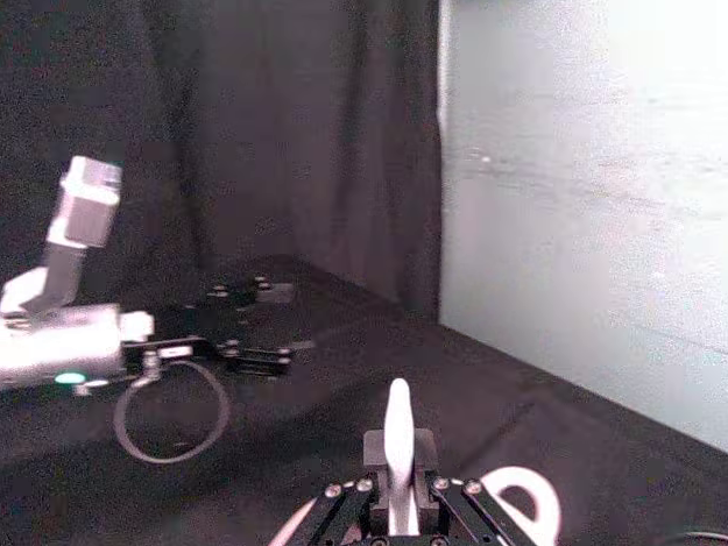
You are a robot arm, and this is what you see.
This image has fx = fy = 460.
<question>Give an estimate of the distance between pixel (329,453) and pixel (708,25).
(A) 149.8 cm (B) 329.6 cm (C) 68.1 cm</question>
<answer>C</answer>
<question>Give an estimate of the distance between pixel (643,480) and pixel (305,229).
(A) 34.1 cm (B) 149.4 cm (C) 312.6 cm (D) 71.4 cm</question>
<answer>D</answer>
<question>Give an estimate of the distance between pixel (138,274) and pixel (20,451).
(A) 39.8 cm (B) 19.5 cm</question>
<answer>A</answer>
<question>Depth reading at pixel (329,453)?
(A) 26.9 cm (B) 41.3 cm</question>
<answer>B</answer>
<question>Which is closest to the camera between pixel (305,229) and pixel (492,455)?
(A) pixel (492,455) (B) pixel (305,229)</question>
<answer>A</answer>
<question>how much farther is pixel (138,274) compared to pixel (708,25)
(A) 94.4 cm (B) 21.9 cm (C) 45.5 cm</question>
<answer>B</answer>
